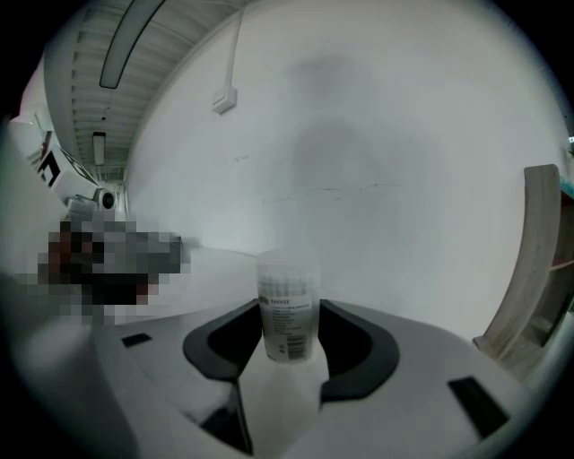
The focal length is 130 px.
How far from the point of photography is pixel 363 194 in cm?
27.6

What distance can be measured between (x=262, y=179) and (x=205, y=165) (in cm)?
29.0

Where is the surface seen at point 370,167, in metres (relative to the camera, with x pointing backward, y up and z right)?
(-0.257, 0.140, 0.183)

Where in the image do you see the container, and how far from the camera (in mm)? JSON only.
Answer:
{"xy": [287, 315], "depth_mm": 78}

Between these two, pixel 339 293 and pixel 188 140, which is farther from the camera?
pixel 188 140

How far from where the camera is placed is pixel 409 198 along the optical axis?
0.234m

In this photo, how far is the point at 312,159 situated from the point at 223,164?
312 millimetres

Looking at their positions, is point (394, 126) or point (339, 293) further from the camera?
point (339, 293)

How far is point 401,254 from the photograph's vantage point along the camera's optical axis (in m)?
0.260

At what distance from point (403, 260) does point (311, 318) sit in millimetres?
310

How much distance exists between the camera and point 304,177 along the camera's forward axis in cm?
32.3

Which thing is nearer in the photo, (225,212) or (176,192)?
(225,212)

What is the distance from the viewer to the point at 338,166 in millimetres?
286

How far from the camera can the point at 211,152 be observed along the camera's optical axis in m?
0.437

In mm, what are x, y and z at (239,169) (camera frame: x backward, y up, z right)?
(-397, 193, -155)

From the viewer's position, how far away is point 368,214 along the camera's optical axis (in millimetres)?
279

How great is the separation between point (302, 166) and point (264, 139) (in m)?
0.149

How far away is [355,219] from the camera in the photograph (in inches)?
11.52
